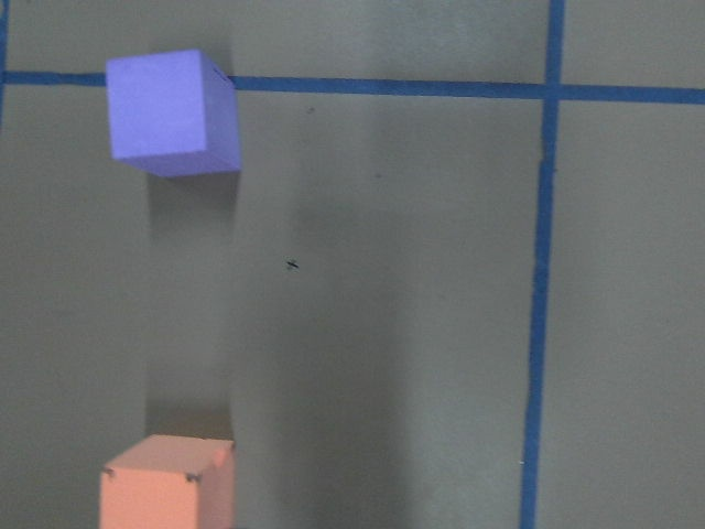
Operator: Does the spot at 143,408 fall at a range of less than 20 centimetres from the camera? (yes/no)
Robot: No
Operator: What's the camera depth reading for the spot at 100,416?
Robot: About 36.5 centimetres
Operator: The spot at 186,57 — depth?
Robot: About 29.8 centimetres
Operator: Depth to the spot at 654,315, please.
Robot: About 32.1 centimetres
